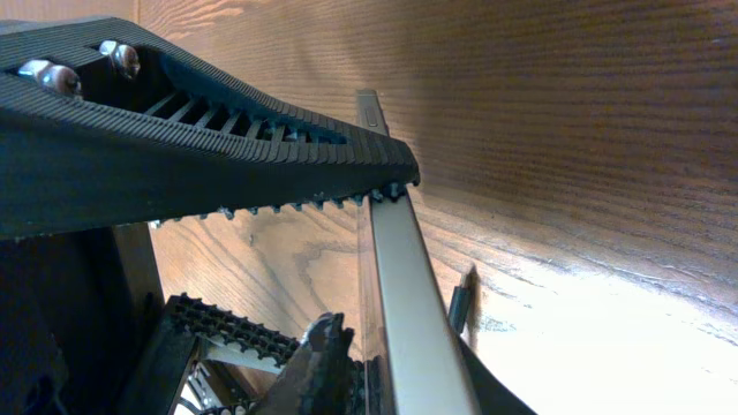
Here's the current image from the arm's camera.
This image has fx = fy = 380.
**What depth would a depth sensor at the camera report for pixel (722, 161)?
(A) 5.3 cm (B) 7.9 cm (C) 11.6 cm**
(C) 11.6 cm

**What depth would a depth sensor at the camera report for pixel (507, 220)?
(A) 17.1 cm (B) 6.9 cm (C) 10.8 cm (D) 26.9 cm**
(A) 17.1 cm

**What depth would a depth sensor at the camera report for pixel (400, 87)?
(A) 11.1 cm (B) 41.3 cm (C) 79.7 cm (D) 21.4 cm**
(D) 21.4 cm

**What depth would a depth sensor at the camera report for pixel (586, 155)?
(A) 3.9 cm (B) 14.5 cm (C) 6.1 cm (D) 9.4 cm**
(B) 14.5 cm

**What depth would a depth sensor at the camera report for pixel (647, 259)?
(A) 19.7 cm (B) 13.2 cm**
(B) 13.2 cm

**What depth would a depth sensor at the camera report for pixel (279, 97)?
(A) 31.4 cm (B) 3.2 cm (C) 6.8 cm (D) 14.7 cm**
(A) 31.4 cm

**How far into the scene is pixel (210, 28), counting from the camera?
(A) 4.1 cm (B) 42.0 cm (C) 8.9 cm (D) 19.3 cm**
(B) 42.0 cm

